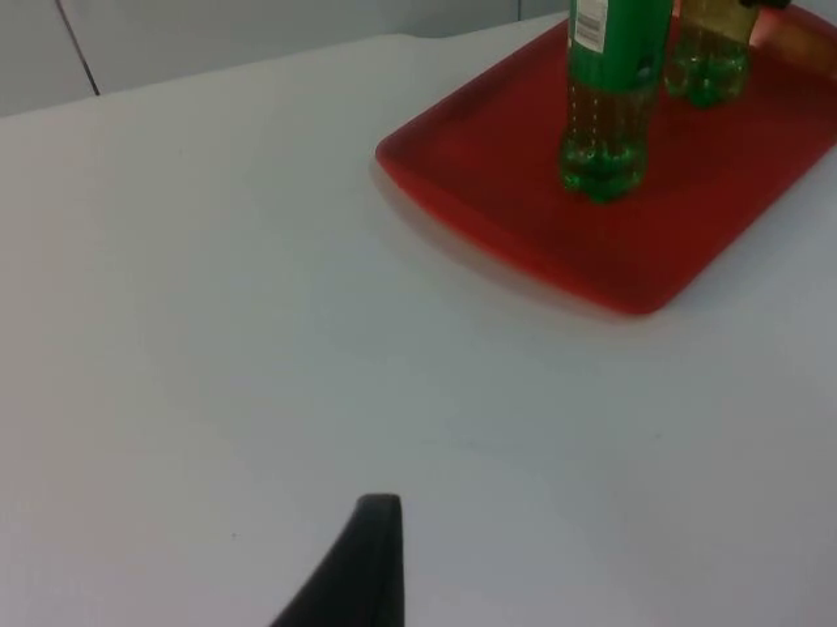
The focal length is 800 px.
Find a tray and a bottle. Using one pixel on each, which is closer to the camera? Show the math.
Tray: at (475, 160), depth: about 62.1 cm
Bottle: at (617, 35), depth: about 47.5 cm
Depths: 47.5 < 62.1
Closer: bottle
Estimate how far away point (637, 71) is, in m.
0.494
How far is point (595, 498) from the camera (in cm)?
43.3
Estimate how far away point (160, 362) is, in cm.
51.0
